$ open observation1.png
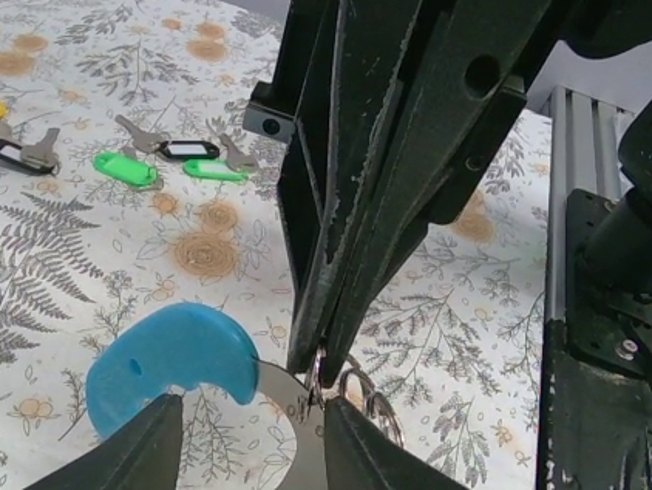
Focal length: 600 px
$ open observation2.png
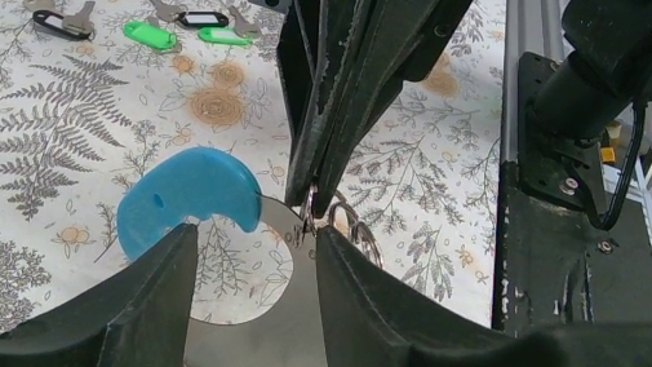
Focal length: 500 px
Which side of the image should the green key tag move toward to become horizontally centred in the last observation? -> right
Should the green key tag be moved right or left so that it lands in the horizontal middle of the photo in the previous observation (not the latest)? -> right
